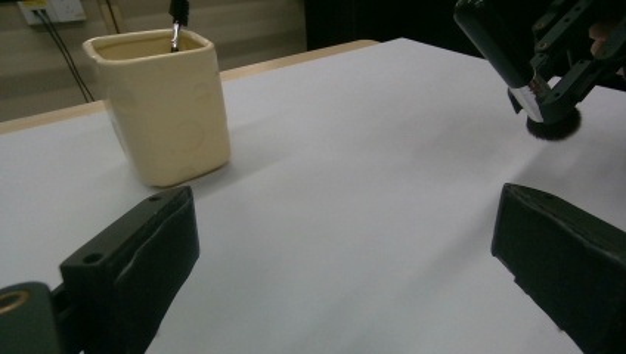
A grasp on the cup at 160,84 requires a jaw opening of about 8 centimetres.
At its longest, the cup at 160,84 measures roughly 13 centimetres.
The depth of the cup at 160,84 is 22 centimetres.
